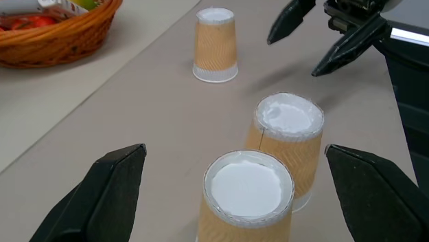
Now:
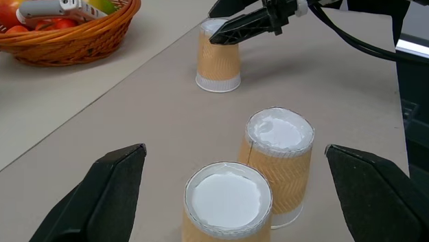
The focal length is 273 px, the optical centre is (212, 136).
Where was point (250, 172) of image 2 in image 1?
[266, 158]
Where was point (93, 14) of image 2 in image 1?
[74, 10]
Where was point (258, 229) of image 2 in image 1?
[283, 215]
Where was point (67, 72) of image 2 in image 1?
[51, 73]
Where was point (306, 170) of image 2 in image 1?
[317, 154]
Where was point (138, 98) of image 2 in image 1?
[131, 95]
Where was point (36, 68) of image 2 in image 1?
[17, 70]
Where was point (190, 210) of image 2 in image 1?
[212, 202]
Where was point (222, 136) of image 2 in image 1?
[222, 127]
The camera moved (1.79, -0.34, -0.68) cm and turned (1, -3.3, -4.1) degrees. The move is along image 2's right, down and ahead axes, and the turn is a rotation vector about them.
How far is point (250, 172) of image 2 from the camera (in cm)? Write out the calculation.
Same point in image 1: (266, 158)
Lens distortion: small
Without the rotation = (266, 158) rotated by (-1, 3.3, 4.1) degrees = (281, 168)
Shift in x = 281 - 250 = 31 px
Pixels from centre = 281 - 212 = 69 px
Depth = (focal length * move right - pixels from centre * move ahead) / shift = (273 * 1.79 - 69 * (-0.68)) / 31 = (488.67 - (-46.92)) / 31 = 535.59 / 31 = 17.3 cm
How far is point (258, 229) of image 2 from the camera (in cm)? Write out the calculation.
Same point in image 1: (283, 215)
Lens distortion: small
Without the rotation = (283, 215) rotated by (-1, 3.3, 4.1) degrees = (294, 227)
Shift in x = 294 - 258 = 36 px
Pixels from centre = 294 - 212 = 82 px
Depth = (focal length * move right - pixels from centre * move ahead) / shift = (273 * 1.79 - 82 * (-0.68)) / 36 = (488.67 - (-55.76)) / 36 = 544.43 / 36 = 15.1 cm
